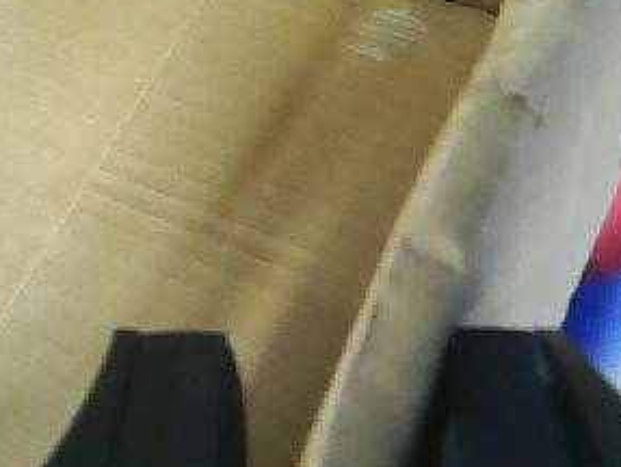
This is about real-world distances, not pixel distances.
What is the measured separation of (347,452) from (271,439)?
0.638 feet

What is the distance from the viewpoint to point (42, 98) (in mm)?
360

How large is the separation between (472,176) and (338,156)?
232 millimetres

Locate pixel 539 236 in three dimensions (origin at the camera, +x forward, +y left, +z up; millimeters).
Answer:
(146, -31, 0)

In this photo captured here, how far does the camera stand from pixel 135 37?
365mm

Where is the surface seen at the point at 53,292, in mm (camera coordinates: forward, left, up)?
(324, 77, -17)

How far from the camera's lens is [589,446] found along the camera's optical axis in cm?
8.8

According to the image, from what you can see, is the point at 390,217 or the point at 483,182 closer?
the point at 483,182

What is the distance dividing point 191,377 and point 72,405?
21.3 centimetres

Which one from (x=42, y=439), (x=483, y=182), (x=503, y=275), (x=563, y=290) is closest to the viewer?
(x=483, y=182)

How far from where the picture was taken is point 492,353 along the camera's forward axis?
0.337ft

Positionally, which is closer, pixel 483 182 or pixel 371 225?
pixel 483 182

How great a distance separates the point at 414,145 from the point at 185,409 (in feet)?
0.785

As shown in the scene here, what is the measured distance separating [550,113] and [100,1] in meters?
0.292

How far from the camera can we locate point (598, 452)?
8.7cm

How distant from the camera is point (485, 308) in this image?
117mm

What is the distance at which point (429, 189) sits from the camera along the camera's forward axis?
0.323 ft

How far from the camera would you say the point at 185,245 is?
0.325 meters

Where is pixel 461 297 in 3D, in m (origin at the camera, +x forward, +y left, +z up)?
(0.102, -0.014, -0.006)

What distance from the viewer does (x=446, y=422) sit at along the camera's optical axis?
0.318ft

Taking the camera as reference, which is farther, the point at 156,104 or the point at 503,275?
the point at 156,104

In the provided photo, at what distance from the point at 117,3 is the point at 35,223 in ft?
0.288

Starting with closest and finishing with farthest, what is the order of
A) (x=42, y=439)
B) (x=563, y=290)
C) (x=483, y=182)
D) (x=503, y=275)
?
(x=483, y=182) < (x=503, y=275) < (x=563, y=290) < (x=42, y=439)
